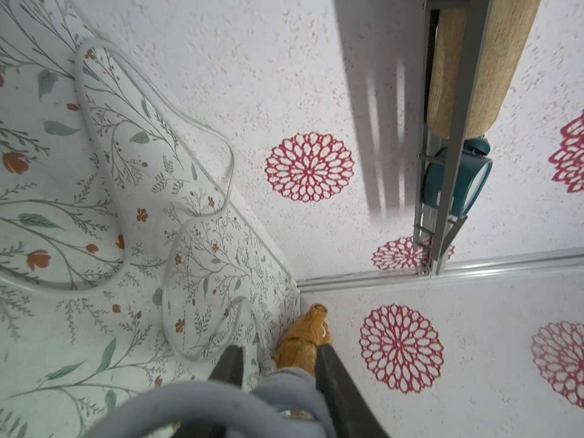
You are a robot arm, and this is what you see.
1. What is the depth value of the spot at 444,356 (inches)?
25.3in
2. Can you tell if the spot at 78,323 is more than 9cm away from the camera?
yes
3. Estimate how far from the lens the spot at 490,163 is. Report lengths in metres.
0.334m
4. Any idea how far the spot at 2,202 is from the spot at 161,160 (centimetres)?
16.7cm
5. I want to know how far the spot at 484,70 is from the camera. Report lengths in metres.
0.205m
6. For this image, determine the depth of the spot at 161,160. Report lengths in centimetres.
32.3cm
